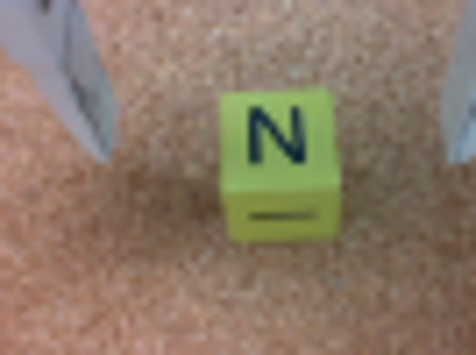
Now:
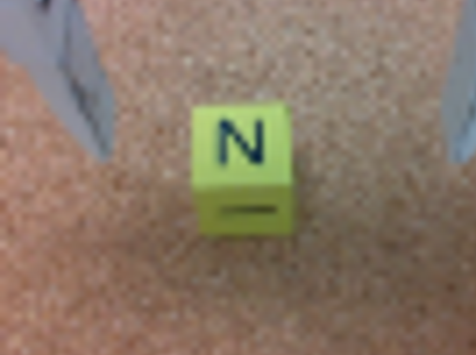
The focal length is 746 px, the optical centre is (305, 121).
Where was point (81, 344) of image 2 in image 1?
out of view
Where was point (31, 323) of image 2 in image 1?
[42, 344]
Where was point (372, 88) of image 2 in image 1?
[420, 66]
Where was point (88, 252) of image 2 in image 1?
[104, 260]
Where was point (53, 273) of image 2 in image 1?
[65, 285]
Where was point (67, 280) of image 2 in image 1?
[81, 293]
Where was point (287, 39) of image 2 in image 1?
[321, 9]
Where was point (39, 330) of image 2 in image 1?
[51, 352]
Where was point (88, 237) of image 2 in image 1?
[104, 243]
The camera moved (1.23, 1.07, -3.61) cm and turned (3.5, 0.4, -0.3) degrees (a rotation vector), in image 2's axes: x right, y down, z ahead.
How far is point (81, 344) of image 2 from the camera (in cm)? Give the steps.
Same point in image 1: out of view, so can't triangulate
Estimated depth ≈ 24.7 cm
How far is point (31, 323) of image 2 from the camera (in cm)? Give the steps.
Same point in image 1: (42, 344)
Lens distortion: small
Corrected for the turn = (42, 344) rotated by (-3.5, -0.4, 0.3) degrees = (29, 394)
Parallax in y = 394 − 323 = 71 px
Pixels from centre = 394 − 121 = 273 px
Depth = (focal length × move down − pixels from centre × move ahead) ÷ parallax = (746 × 1.07 − 273 × (-3.61)) ÷ 71 = (798.22 − (-985.53)) ÷ 71 = 1783.75 ÷ 71 = 25.1 cm
